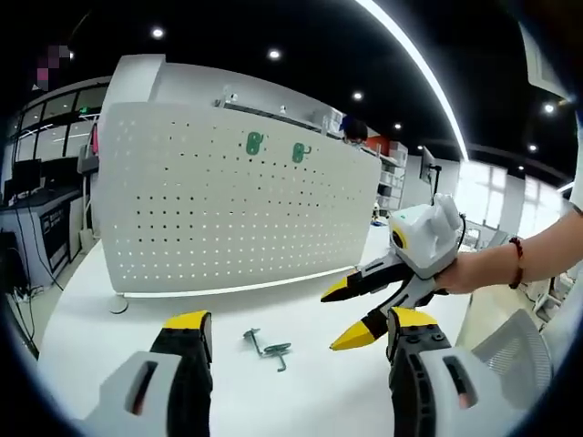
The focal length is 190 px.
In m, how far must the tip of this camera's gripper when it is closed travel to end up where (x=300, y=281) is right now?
0.39

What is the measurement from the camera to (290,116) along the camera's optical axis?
2.28m

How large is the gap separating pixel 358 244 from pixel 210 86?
285.4cm

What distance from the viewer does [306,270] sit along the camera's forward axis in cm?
50.6

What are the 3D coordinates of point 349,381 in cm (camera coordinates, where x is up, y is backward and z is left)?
(-23.5, -20.6, -7.9)

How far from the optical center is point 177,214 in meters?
0.29

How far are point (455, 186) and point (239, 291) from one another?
236.57 inches

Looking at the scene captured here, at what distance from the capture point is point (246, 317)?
32.7 centimetres

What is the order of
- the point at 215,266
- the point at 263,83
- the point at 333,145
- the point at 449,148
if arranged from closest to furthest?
the point at 215,266, the point at 333,145, the point at 263,83, the point at 449,148

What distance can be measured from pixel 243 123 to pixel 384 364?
495 millimetres

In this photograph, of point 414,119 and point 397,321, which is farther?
point 414,119

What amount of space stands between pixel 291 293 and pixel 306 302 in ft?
0.15

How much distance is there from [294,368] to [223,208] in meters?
0.30

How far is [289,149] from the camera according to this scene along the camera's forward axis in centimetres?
37.8

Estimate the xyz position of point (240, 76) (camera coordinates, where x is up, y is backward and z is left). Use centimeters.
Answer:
(223.3, -220.7, 84.2)

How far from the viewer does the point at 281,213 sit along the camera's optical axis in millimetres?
415

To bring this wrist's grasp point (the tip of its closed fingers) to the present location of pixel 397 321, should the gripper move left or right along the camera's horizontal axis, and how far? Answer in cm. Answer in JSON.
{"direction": "right", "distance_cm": 5.6}

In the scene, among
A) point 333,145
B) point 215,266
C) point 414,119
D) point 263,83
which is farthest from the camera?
point 414,119

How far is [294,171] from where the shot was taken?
0.40 metres

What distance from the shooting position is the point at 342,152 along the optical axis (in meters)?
0.46

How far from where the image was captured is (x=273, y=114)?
215.5 centimetres

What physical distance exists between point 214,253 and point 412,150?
6.01 metres

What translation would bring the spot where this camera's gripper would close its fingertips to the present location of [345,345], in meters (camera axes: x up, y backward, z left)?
(-0.079, -0.044, -0.054)

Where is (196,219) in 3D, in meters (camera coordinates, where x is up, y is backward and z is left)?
(0.006, -0.318, 0.182)

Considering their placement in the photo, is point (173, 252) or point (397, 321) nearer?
point (397, 321)

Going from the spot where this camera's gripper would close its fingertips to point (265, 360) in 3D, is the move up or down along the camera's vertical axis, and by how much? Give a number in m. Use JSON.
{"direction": "down", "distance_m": 0.158}

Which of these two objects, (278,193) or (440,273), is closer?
(440,273)
